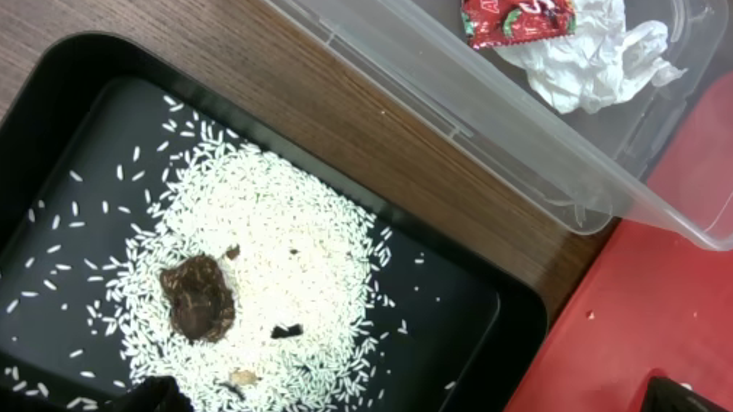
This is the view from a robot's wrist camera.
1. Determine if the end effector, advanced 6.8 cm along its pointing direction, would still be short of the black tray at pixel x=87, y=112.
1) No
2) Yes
2
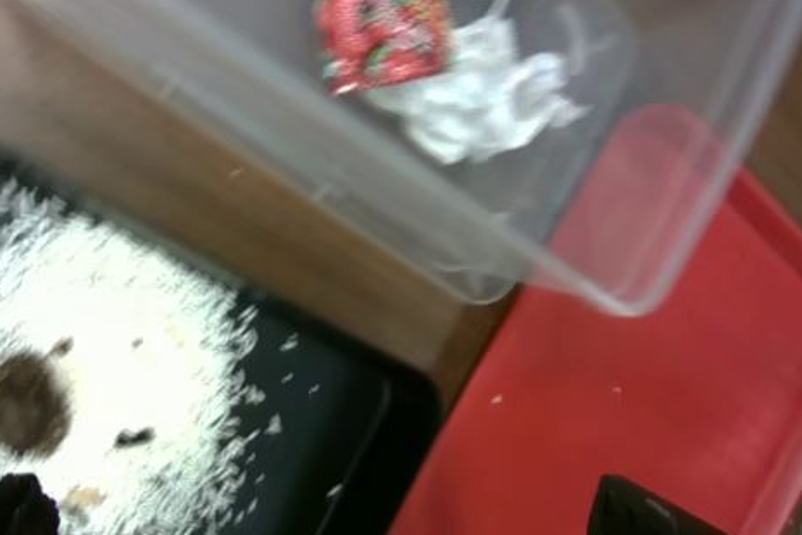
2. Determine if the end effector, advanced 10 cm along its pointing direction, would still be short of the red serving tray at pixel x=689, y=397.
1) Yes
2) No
1
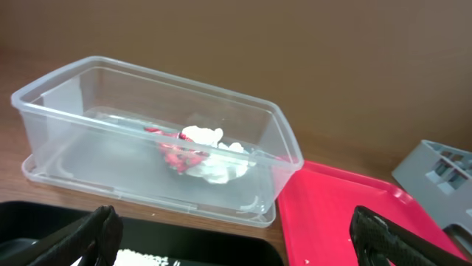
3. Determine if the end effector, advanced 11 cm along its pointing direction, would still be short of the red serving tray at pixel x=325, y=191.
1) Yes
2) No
1
